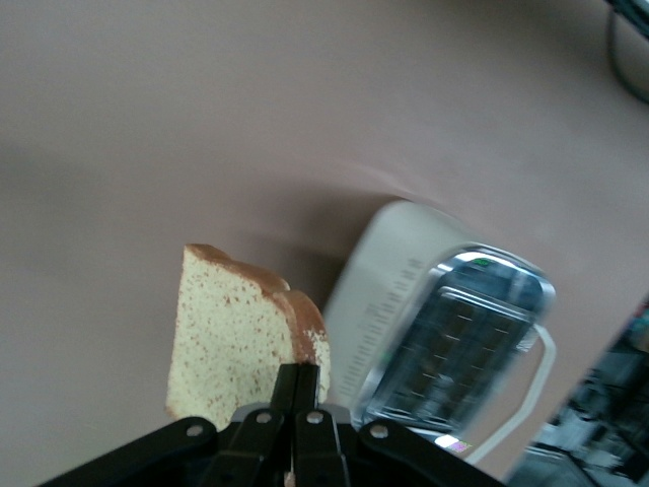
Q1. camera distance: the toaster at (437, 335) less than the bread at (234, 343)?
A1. no

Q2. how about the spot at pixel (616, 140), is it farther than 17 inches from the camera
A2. yes

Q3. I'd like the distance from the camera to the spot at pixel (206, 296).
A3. about 21.0 centimetres

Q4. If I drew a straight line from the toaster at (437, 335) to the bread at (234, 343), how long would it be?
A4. about 24.8 centimetres

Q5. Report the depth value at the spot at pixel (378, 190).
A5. about 50.3 centimetres

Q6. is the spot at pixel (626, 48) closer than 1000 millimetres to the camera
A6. yes

